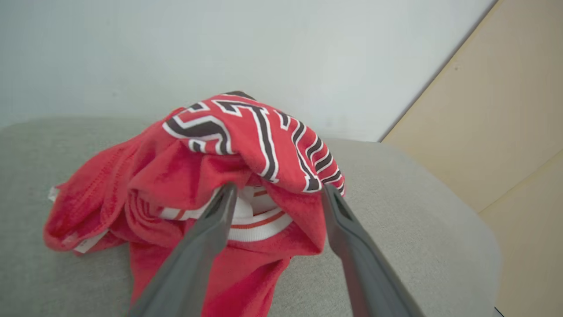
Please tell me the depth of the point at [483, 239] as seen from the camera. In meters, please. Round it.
about 0.43 m
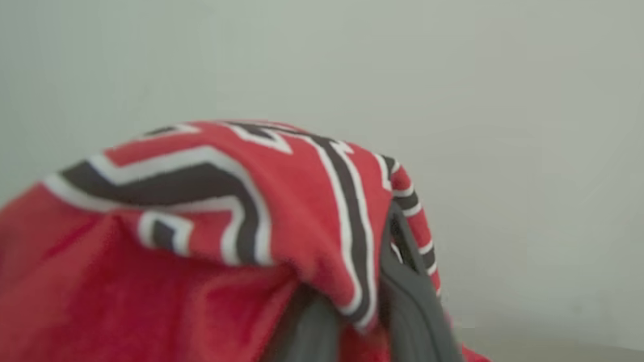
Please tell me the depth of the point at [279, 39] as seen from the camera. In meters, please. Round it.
about 0.56 m
